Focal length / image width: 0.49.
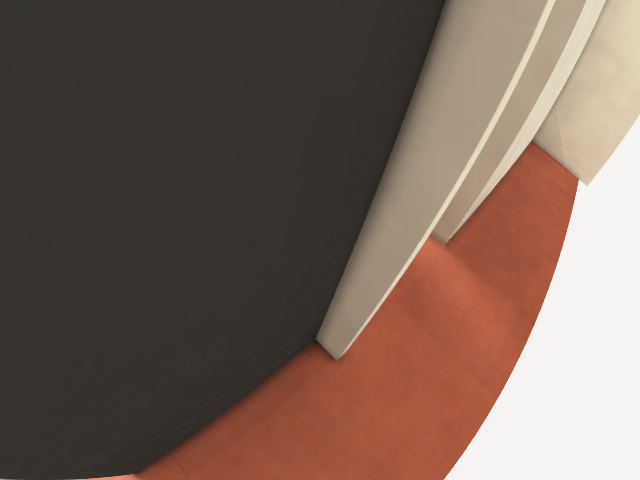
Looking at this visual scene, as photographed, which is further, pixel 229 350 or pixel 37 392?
pixel 229 350

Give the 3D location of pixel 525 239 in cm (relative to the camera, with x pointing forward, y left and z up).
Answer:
(145.1, -110.2, 0.3)

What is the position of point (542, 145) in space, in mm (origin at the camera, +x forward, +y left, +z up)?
(2214, -1953, 829)

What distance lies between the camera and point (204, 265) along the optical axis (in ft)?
0.90

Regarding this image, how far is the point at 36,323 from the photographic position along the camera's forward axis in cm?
15.4

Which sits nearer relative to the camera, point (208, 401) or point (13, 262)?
point (13, 262)

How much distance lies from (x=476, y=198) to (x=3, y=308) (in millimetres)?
1266

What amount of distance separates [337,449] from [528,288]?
1108 millimetres

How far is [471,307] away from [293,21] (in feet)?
4.04

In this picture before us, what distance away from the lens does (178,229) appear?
218 millimetres

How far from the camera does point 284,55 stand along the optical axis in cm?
17.8

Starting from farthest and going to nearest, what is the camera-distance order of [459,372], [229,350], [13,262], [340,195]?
[459,372], [229,350], [340,195], [13,262]

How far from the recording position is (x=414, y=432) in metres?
0.83

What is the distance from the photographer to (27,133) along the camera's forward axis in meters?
0.09

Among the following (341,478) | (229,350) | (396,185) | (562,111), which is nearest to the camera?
(396,185)

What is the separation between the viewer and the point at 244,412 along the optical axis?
0.81 meters

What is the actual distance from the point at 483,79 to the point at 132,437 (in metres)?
0.74

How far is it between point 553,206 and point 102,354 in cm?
232.4

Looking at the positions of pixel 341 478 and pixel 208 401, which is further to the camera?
pixel 341 478

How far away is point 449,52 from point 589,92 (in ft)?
8.54

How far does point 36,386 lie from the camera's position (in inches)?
7.06

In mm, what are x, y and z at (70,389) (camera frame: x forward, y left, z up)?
(221, 248, -149)

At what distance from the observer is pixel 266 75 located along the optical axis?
18.1 cm
